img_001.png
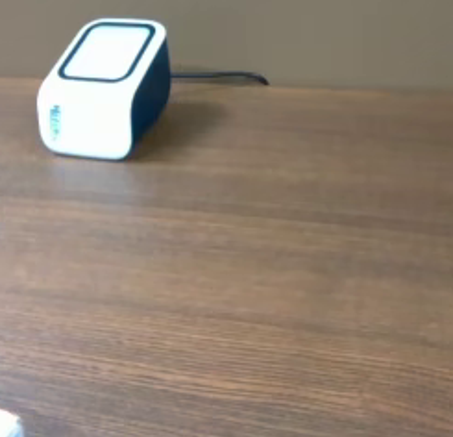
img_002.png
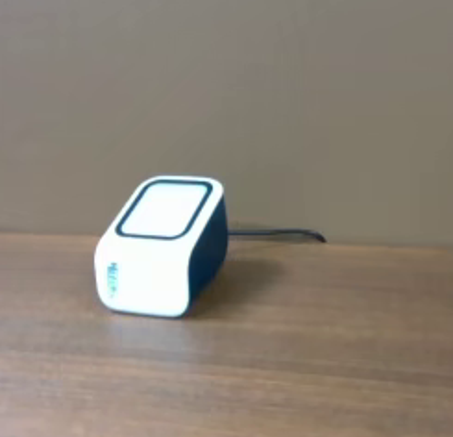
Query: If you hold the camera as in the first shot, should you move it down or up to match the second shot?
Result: Up.
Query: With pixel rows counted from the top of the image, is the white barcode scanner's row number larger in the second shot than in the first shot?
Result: Yes.
